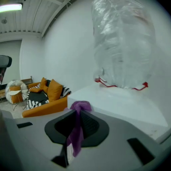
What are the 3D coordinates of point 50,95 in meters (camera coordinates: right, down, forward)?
(-0.555, 0.159, 0.698)

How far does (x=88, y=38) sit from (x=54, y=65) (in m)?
0.922

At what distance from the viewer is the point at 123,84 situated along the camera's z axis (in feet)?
0.474

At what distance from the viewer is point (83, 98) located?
13.9 cm

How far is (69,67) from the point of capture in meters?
0.685

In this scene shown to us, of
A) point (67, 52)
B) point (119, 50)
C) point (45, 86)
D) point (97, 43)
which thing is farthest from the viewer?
point (45, 86)

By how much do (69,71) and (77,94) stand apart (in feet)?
2.060

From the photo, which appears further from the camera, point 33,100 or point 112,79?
point 33,100

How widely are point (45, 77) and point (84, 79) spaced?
178.3 centimetres

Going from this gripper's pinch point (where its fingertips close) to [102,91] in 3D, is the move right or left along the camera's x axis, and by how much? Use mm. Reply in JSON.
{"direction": "right", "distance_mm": 75}

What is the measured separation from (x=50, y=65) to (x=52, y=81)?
2.055 feet

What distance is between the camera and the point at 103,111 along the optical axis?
0.098m

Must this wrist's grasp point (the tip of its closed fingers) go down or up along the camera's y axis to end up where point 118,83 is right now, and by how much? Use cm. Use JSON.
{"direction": "up", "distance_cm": 5.6}

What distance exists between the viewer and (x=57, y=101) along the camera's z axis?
0.579 m

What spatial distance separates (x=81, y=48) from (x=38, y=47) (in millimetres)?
2661

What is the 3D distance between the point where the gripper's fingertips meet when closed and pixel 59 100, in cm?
61.9

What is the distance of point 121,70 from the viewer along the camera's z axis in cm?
12.2

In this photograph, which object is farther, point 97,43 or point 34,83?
point 34,83

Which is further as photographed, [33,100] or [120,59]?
[33,100]

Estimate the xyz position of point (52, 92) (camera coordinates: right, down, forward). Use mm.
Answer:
(-501, 113, 672)

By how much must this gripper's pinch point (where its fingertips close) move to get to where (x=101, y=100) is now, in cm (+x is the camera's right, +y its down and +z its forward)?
(6.0, -1.3, 1.4)

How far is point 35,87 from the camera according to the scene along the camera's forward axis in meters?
1.285

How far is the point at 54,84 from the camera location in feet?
2.413

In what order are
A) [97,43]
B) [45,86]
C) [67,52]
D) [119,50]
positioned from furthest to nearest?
[45,86] → [67,52] → [97,43] → [119,50]

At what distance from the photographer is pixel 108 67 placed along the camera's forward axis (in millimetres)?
147

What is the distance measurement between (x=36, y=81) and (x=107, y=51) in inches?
107.99

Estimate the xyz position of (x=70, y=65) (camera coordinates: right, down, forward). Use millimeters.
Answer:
(-206, -287, 660)
